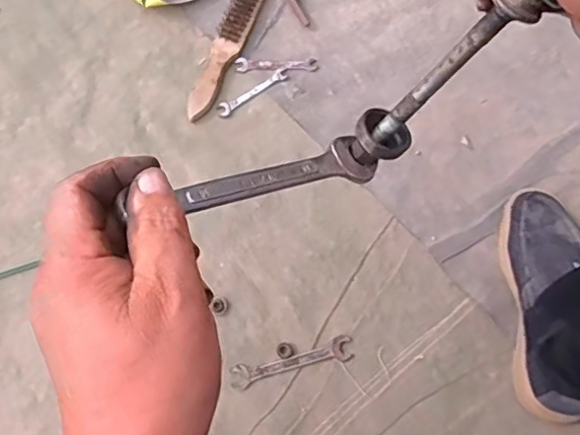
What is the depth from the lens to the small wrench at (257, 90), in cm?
84.6
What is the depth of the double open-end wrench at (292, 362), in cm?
72.1
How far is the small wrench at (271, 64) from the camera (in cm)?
86.0
